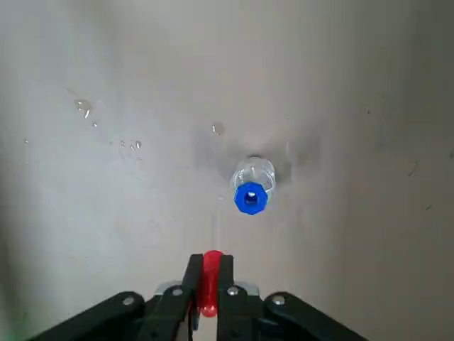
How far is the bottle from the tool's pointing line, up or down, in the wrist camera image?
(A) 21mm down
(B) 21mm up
B
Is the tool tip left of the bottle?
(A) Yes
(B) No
A
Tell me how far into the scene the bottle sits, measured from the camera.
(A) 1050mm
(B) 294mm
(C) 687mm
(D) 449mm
B
